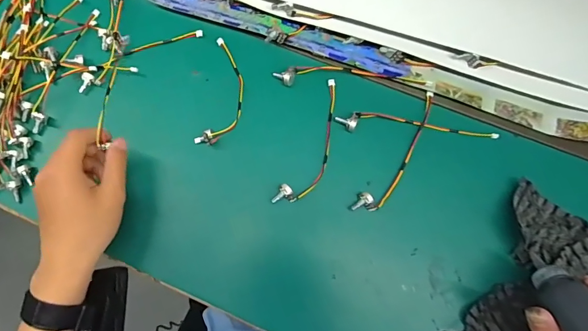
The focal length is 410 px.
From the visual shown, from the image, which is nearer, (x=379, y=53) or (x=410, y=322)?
(x=410, y=322)

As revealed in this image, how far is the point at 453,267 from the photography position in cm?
45.8

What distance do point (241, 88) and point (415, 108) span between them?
204 mm

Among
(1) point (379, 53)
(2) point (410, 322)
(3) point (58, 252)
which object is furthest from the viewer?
(1) point (379, 53)

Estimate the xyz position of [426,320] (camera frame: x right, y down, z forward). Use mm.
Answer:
(134, 159, 444)

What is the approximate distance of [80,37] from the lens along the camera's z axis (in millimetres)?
472

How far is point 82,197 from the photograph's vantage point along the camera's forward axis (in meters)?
0.348

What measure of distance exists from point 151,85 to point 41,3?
0.193 metres

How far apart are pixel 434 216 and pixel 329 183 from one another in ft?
0.394

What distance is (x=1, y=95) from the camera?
0.430m

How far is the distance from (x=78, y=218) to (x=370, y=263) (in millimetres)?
299

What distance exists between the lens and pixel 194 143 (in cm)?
45.9

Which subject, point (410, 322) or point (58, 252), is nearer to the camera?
point (58, 252)

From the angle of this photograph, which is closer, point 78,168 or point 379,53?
point 78,168

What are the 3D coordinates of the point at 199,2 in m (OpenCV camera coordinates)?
(-0.118, -0.203, 0.486)

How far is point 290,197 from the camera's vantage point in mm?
451

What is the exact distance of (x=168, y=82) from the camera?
466 mm

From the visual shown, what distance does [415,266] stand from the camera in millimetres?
456

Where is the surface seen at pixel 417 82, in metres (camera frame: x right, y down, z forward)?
(0.140, -0.096, 0.483)

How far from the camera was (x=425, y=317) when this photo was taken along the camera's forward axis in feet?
1.459

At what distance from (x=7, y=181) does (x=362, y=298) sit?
1.370 feet

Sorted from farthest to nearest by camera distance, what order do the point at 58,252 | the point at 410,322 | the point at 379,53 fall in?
the point at 379,53 → the point at 410,322 → the point at 58,252

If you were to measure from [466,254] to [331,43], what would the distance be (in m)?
0.279
